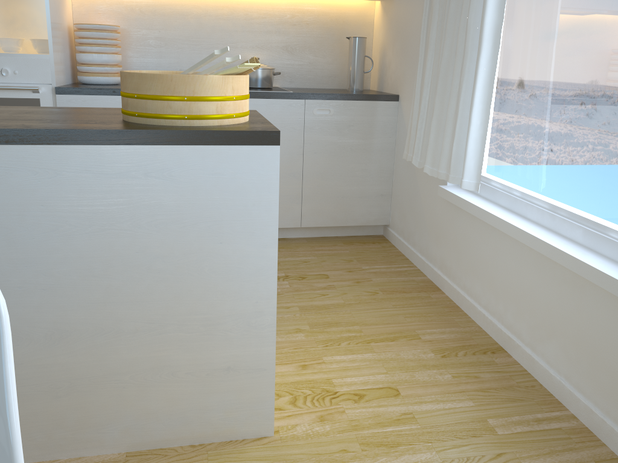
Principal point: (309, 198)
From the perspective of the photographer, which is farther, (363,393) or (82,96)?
(82,96)

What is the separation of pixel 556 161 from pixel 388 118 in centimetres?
145

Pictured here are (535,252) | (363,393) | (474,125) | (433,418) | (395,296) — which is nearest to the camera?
(433,418)

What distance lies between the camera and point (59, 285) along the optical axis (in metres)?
1.41

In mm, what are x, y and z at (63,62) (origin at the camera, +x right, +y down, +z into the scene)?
(-1436, -788, 3119)

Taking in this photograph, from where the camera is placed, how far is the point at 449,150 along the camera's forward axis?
8.04ft

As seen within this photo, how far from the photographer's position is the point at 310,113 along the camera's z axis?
3256mm

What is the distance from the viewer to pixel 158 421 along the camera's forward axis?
157 cm

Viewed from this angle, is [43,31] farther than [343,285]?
Yes

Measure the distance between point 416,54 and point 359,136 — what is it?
0.60 m

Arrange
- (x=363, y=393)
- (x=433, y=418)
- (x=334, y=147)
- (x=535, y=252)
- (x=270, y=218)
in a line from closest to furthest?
(x=270, y=218) → (x=433, y=418) → (x=363, y=393) → (x=535, y=252) → (x=334, y=147)

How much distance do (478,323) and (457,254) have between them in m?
0.36

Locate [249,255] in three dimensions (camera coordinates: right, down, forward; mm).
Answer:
(-166, 163, 1496)

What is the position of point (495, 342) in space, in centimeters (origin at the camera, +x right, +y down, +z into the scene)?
(79, 62, 227)

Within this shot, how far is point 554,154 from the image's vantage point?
80.5 inches

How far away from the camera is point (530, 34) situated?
2.18 m

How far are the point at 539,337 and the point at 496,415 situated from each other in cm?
38

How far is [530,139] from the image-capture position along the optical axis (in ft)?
7.19

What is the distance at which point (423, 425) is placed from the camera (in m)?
1.73

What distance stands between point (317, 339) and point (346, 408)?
1.52ft

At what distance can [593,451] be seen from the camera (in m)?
1.64

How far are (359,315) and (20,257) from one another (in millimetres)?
1524

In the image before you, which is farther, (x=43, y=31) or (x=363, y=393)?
(x=43, y=31)
